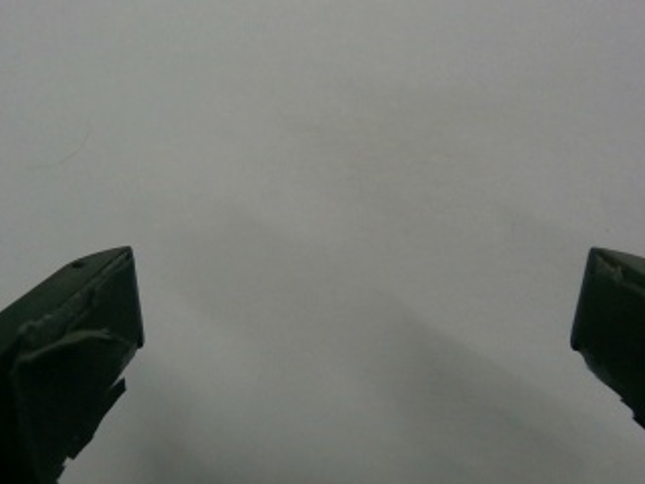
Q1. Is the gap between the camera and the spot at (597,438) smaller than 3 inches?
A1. Nope.

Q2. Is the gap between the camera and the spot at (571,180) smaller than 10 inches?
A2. Yep.

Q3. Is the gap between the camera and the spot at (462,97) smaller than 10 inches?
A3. Yep.

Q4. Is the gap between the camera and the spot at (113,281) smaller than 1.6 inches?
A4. Nope.

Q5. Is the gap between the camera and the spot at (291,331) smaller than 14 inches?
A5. Yep.

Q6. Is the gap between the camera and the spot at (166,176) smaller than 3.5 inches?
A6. Nope.

